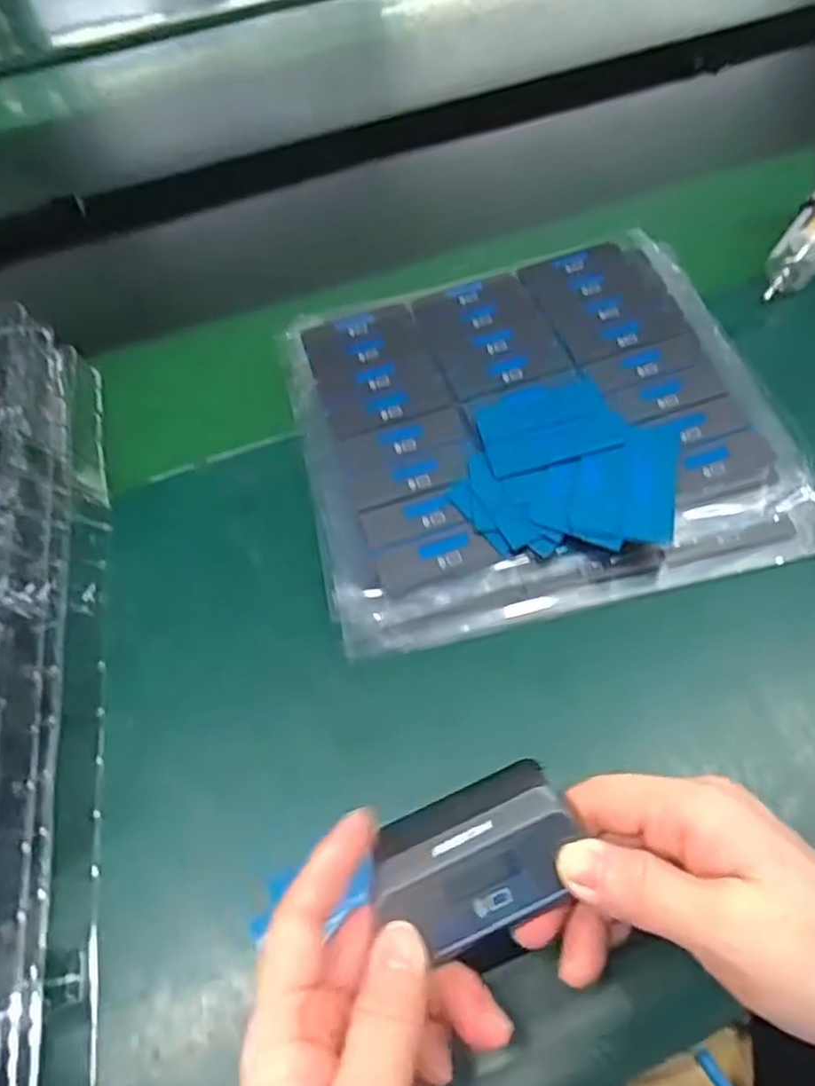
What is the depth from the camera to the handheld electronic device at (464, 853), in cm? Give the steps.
Edges: (379, 922), (580, 825)
True size across the view: about 7.5 cm
Apparent size = sqrt((580 - 379)^2 + (922 - 825)^2) = 223 px
Focal length: about 710 px
Depth = focal length * true size / apparent size = 710 * 7.5 / 223 = 23.9 cm
